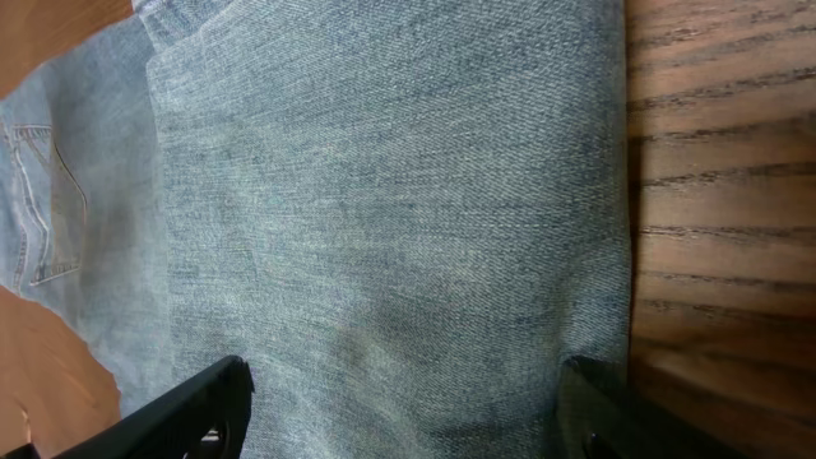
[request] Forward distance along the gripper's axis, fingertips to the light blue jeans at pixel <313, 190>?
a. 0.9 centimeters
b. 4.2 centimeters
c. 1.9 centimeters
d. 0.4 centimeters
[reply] b
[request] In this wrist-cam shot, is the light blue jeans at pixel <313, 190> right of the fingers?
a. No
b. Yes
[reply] a
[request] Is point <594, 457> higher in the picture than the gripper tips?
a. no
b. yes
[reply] a
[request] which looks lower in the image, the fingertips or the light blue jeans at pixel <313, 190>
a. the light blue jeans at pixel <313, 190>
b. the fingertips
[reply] b
